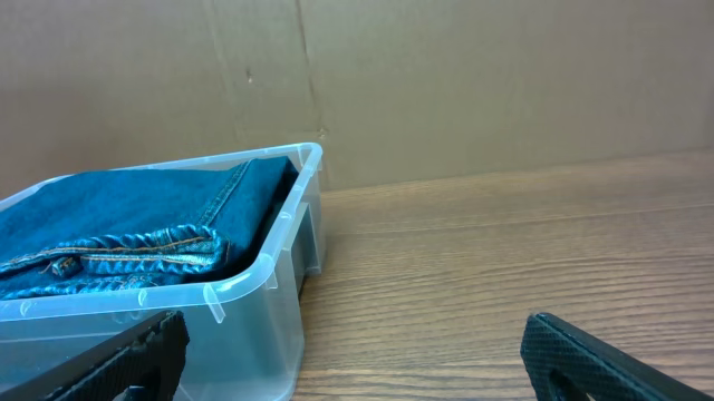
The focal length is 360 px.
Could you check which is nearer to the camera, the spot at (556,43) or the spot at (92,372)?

I'd say the spot at (92,372).

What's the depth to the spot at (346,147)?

24.7 inches or so.

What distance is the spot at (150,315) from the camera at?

8.5 inches or so.

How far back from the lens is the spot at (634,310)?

The camera is 12.6 inches from the spot at (634,310).

